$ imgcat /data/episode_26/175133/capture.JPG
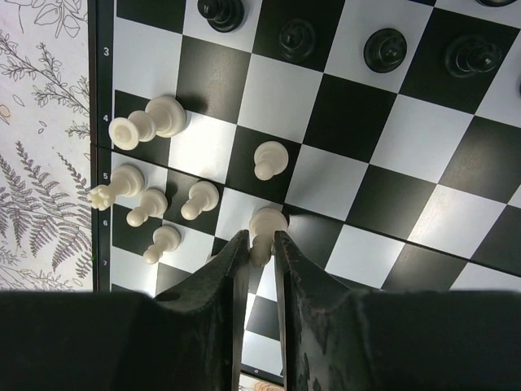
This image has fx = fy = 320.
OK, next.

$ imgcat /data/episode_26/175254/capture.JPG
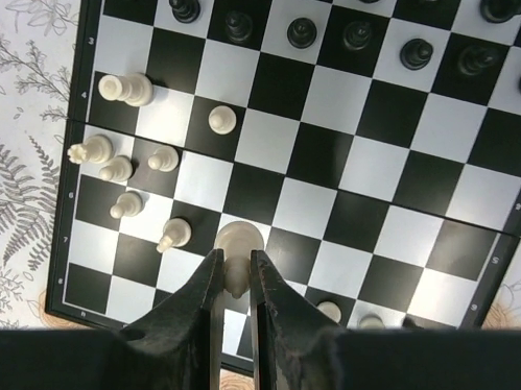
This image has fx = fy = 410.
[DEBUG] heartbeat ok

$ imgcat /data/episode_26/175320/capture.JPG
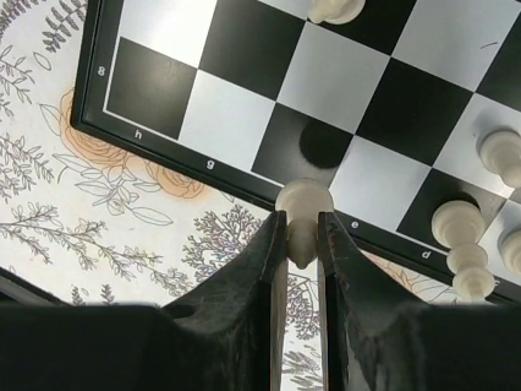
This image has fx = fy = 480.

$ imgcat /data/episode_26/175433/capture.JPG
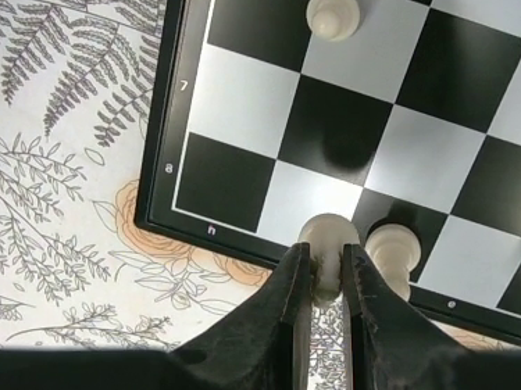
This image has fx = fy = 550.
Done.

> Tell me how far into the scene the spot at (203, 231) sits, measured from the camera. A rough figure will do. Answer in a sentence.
The distance between the camera and the spot at (203, 231) comes out to 21 centimeters.
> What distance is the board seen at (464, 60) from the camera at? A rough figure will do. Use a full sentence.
The distance from the camera to the board seen at (464, 60) is 16 centimeters.
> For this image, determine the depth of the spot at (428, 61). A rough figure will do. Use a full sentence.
The spot at (428, 61) lies at roughly 16 centimeters from the camera.
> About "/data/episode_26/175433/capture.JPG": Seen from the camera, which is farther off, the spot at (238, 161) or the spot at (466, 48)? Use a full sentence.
Checking the spot at (238, 161) against the spot at (466, 48), the farther from the camera turns out to be the spot at (238, 161).
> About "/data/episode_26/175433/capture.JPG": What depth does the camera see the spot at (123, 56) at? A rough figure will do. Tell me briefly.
The depth of the spot at (123, 56) is 20 centimeters.
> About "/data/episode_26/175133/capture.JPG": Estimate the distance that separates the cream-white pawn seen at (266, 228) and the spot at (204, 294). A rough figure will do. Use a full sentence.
The direct distance between the cream-white pawn seen at (266, 228) and the spot at (204, 294) works out to 8 centimeters.
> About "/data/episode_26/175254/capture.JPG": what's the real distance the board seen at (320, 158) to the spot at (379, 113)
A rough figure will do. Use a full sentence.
The segment joining the board seen at (320, 158) and the spot at (379, 113) has a length of 4 centimeters.
